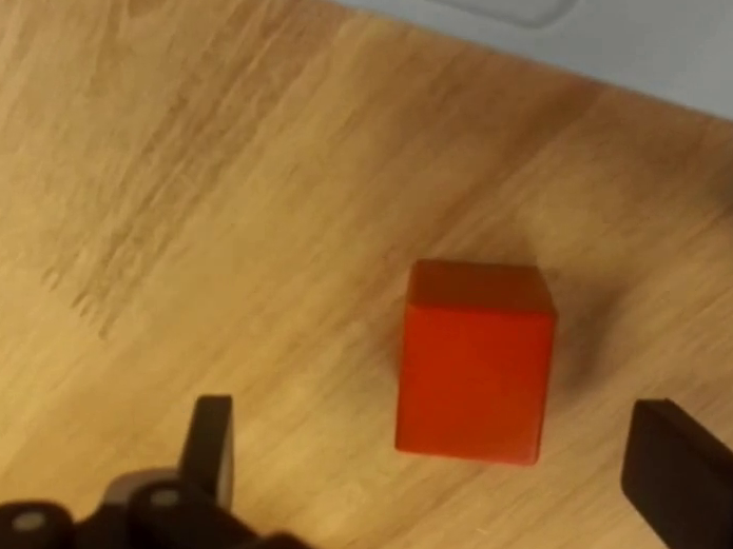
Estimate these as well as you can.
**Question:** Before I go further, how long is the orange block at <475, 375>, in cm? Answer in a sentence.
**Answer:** The estimated length of the orange block at <475, 375> is 4.3 cm.

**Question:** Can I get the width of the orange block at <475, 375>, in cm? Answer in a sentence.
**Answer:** A gripper closing on the orange block at <475, 375> needs an opening of about 2.7 cm.

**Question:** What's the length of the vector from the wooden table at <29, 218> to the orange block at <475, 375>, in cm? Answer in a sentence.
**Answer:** The Euclidean distance from the wooden table at <29, 218> to the orange block at <475, 375> measures 11.5 cm.

